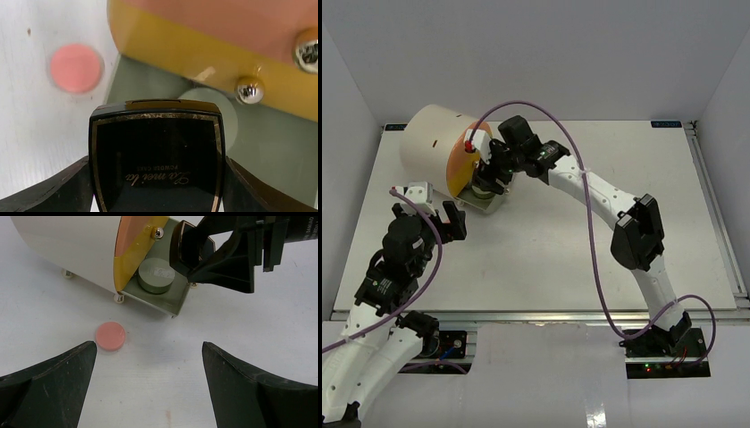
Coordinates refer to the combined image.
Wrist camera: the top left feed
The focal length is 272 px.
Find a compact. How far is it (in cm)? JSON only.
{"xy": [154, 167], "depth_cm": 13.3}
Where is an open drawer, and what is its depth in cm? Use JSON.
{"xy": [280, 144], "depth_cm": 27.9}
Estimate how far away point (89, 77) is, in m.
0.30
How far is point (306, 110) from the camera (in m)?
0.23
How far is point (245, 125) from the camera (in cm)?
28.7
